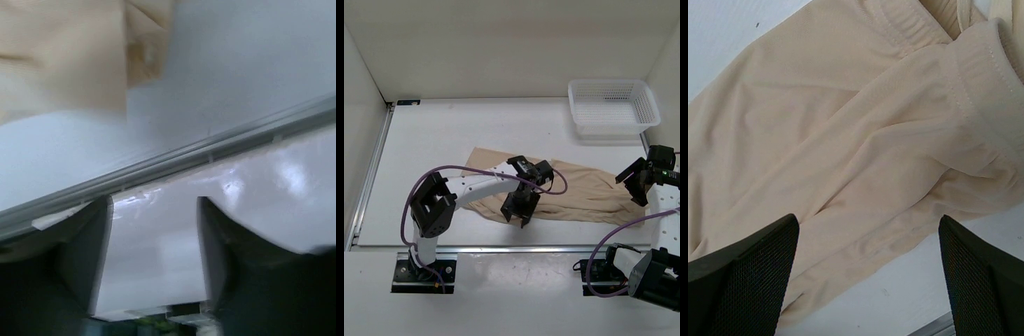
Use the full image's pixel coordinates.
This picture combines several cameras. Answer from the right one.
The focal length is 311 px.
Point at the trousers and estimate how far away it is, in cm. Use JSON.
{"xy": [864, 126], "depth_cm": 24.2}
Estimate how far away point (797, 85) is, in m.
0.252
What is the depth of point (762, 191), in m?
0.304
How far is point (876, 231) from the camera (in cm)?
28.7
